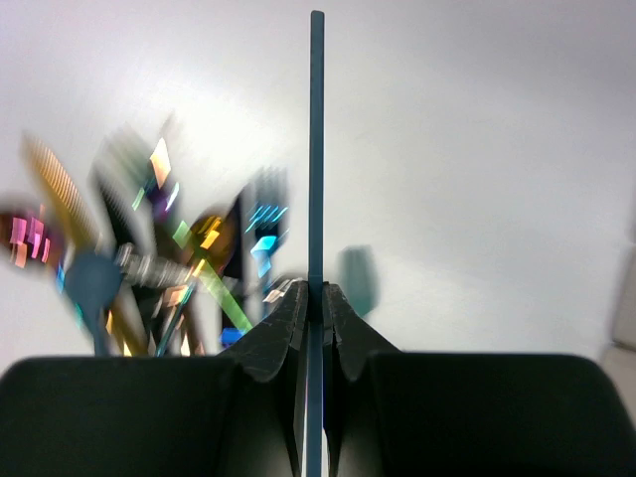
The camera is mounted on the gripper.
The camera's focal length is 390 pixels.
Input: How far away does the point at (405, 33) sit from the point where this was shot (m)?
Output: Maybe 0.307 m.
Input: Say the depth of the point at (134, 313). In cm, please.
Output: The camera is 28.5 cm from the point at (134, 313).
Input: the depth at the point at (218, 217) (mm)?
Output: About 293 mm.
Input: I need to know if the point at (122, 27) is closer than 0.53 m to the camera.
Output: yes
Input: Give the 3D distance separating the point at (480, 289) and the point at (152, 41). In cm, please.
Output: Close to 31.6 cm.
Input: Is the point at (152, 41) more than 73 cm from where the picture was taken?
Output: no
